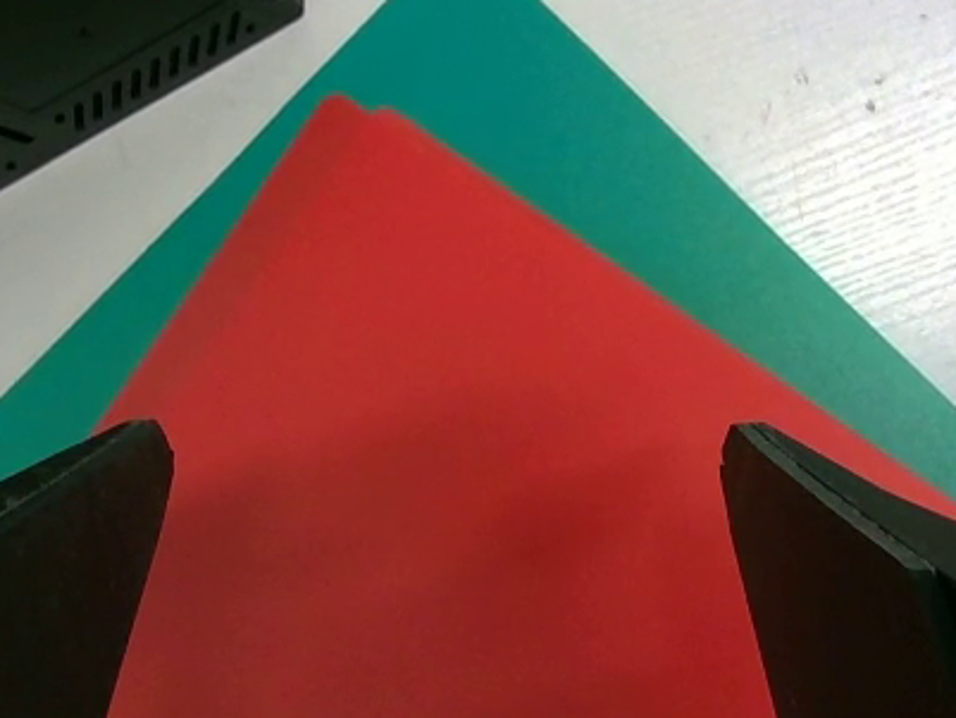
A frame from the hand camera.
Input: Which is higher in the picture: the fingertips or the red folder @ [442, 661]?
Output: the fingertips
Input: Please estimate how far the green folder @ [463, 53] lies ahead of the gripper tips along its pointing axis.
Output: about 137 millimetres
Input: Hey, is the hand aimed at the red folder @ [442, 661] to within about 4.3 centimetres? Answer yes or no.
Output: no
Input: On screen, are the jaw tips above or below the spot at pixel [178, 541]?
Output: above
